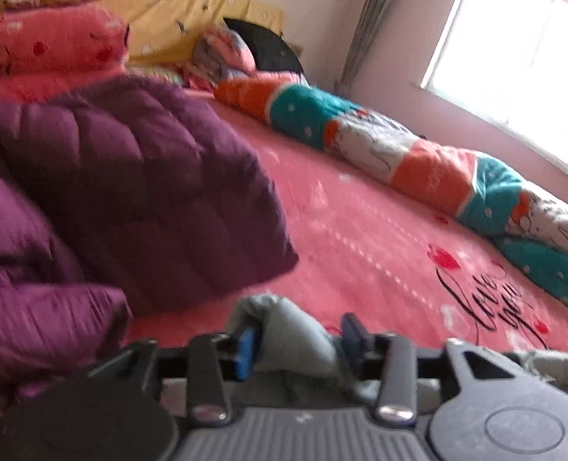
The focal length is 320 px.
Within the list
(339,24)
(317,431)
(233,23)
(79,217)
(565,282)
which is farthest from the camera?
(339,24)

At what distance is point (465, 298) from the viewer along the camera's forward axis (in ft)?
1.458

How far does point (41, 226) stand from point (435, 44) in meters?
2.305

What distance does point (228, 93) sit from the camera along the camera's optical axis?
1.058 metres

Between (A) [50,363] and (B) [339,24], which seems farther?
(B) [339,24]

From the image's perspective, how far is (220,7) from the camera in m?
1.309

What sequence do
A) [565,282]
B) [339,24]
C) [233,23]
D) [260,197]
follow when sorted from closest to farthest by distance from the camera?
1. [260,197]
2. [565,282]
3. [233,23]
4. [339,24]

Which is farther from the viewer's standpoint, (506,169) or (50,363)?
(506,169)

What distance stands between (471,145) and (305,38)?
4.350 ft

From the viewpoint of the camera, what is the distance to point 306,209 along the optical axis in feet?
1.837

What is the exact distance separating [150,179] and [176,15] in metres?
1.386

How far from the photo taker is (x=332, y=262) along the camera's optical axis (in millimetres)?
446

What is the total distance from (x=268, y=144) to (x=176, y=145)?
22.15 inches

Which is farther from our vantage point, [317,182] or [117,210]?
[317,182]

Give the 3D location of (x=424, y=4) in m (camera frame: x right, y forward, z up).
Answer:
(0.935, 1.617, 1.600)

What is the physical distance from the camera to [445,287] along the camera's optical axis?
45.9cm

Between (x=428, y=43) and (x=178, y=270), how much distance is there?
2.234 m

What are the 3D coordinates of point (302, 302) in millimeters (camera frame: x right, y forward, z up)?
(21, 363, -84)

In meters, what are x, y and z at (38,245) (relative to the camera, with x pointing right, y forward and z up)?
(-0.186, 0.185, -0.008)

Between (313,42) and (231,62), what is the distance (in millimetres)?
988

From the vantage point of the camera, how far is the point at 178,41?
1247mm

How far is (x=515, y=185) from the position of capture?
2.369 ft

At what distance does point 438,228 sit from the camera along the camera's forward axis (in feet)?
2.220
